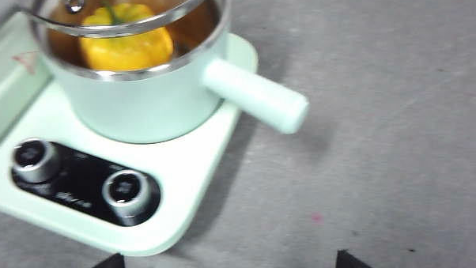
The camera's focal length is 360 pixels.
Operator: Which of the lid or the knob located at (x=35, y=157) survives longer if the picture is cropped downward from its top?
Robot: the knob
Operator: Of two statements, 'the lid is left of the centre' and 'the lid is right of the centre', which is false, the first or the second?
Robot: the second
